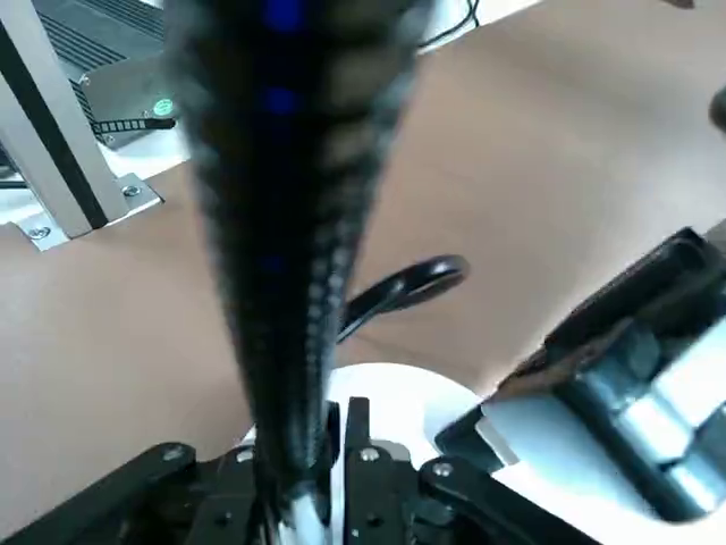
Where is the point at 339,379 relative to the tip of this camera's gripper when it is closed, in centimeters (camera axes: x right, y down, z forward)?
(-0.3, -0.6, 3.8)

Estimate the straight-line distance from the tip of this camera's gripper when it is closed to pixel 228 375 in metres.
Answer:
0.092

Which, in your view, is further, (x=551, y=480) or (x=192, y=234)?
(x=192, y=234)

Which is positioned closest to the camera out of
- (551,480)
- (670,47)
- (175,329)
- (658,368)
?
(658,368)

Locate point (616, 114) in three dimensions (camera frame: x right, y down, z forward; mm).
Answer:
(243, -159, 422)

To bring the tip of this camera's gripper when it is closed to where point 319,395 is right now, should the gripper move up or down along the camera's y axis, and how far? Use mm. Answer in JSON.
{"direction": "up", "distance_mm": 31}

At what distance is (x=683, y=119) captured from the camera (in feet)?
1.385

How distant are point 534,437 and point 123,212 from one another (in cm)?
28.0

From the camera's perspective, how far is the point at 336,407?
134 mm

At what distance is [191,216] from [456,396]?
0.690 feet

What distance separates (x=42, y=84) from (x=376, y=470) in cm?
24.1

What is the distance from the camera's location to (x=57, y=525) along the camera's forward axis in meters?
0.084

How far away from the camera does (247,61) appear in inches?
1.63

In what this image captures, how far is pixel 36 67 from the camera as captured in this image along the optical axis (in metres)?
0.209

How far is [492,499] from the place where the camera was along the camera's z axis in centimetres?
9.3

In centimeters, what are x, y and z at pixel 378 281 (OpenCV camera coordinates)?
(0.8, 0.1, 27.0)

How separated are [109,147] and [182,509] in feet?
1.093

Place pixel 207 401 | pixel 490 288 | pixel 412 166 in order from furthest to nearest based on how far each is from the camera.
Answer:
pixel 412 166 → pixel 490 288 → pixel 207 401

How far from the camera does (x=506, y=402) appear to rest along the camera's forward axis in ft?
0.386

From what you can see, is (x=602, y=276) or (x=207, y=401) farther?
(x=602, y=276)

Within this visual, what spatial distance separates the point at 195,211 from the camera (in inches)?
11.76

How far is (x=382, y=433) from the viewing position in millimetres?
178

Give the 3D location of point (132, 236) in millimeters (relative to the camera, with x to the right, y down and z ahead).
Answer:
(-150, -27, 281)

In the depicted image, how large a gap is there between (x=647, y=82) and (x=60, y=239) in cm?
56.5

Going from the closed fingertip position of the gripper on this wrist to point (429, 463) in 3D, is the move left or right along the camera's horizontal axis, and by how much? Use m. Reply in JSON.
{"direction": "right", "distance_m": 0.024}

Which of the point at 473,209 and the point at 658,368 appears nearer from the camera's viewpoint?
the point at 658,368

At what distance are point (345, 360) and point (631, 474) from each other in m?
0.157
